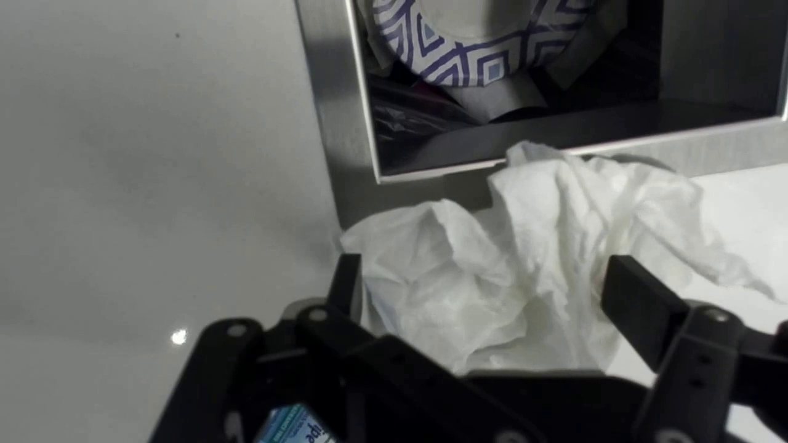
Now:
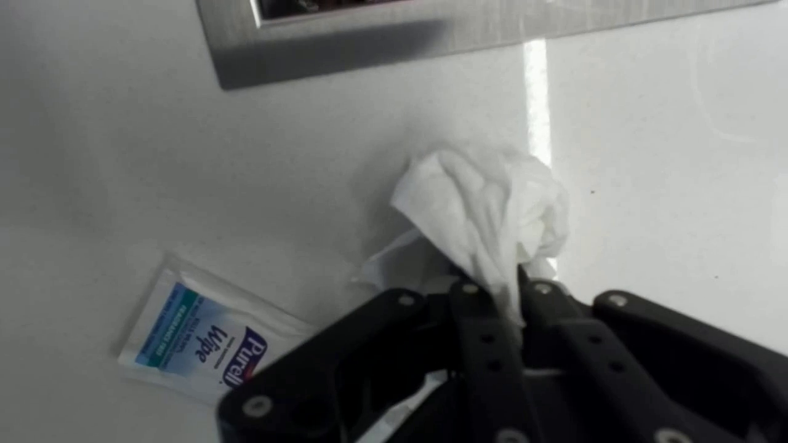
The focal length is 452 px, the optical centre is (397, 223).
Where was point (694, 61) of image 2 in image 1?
[735, 203]
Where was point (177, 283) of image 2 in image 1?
hidden
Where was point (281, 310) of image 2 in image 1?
hidden
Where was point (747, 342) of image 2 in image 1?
on the gripper
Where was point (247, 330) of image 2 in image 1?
hidden
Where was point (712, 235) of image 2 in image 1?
hidden
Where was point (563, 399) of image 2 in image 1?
on the gripper
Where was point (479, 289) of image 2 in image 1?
on the gripper
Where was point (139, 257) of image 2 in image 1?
hidden
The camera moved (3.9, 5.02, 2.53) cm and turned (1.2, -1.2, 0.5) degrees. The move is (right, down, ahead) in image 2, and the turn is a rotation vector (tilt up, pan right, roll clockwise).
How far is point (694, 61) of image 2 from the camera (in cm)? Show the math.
In image 1: (735, 203)
Lens distortion: small
Corrected for the turn = (735, 203) rotated by (-1.2, 1.2, -0.5) degrees = (750, 209)
Parallax in y = 209 − 61 = 148 px
Pixels from centre = 209 − 223 = -14 px
Depth = (focal length × move down − pixels from centre × move ahead) / parallax = (452 × 5.02 − (-14) × 2.53) / 148 = (2269.04 − (-35.42)) / 148 = 2304.46 / 148 = 15.6 cm
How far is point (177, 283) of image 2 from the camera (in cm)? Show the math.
In image 1: hidden, so can't triangulate
Depth by eye ≈ 16.7 cm
